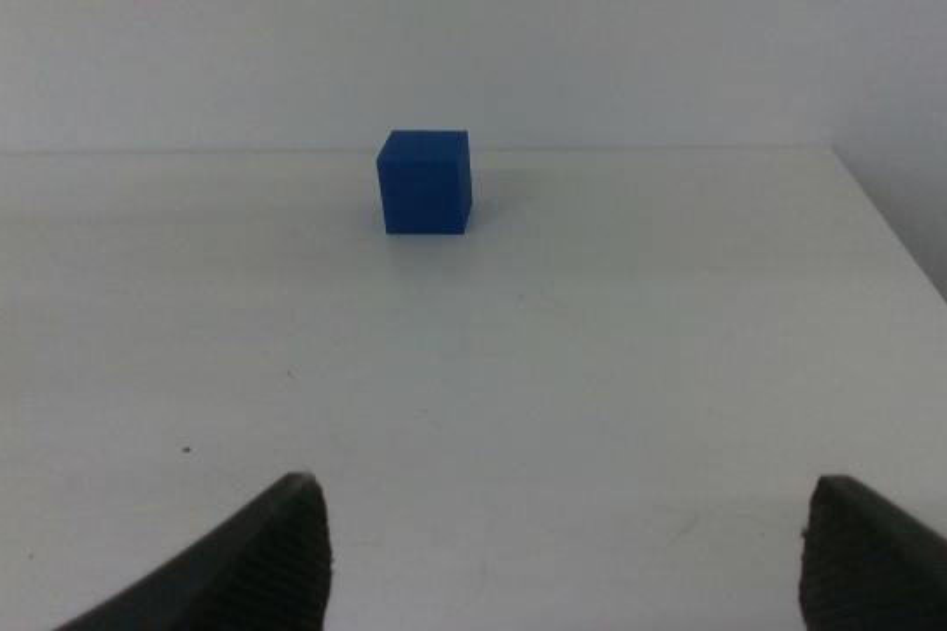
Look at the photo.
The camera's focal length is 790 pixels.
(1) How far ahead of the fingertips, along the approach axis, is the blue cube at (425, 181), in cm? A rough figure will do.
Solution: 39
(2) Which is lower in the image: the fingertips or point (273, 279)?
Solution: the fingertips
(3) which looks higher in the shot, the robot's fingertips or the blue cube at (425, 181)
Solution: the blue cube at (425, 181)
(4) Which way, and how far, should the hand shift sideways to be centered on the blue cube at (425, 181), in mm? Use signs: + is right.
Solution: -72
